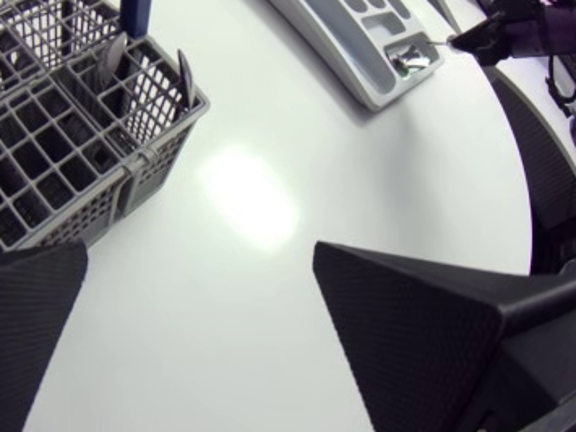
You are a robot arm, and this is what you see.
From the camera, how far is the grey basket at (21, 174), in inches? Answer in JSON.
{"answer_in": 5.4}

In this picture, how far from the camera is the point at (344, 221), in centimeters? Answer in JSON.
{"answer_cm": 37.9}

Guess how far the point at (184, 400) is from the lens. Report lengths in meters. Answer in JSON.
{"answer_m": 0.251}

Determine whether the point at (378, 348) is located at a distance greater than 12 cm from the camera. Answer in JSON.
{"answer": false}

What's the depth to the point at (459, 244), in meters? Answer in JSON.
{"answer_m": 0.468}

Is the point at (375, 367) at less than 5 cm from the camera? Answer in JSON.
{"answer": false}

